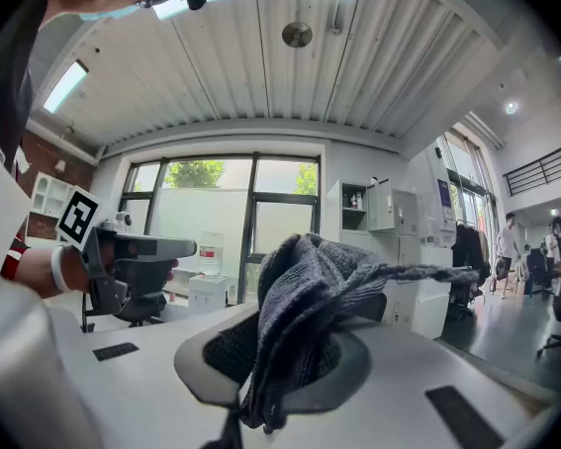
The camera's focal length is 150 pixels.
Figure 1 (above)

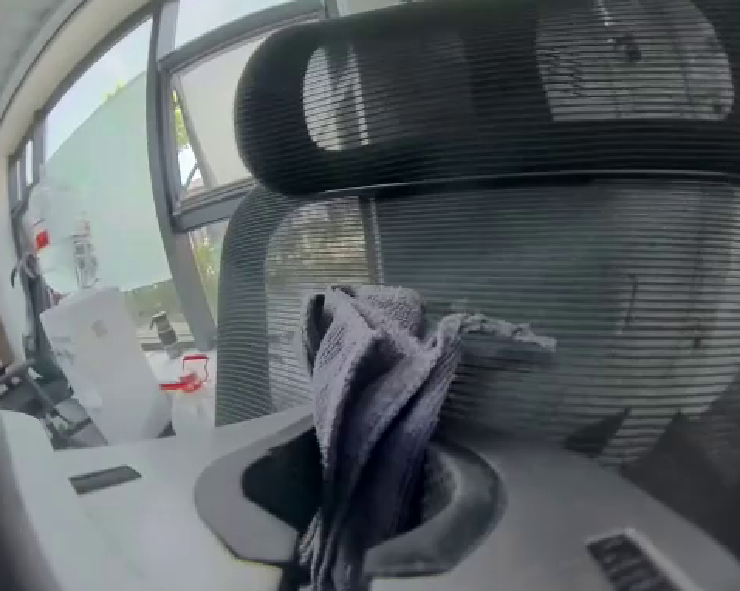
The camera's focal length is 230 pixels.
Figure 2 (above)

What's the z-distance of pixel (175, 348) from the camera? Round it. Pixel (175, 348) sits about 1.1 metres away.
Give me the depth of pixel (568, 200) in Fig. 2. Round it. Its depth is about 0.1 metres.
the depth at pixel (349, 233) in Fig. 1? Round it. Pixel (349, 233) in Fig. 1 sits about 1.3 metres away.
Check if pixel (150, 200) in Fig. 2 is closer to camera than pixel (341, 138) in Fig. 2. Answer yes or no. No.
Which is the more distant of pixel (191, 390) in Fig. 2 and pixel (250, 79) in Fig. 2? Pixel (191, 390) in Fig. 2, I'd say.
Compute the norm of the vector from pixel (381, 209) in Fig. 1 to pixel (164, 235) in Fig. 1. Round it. Close to 2.9 metres.
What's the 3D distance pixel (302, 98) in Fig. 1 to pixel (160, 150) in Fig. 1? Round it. I'd say 2.4 metres.
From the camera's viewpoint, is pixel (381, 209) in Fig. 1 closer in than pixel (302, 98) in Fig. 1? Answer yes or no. Yes.
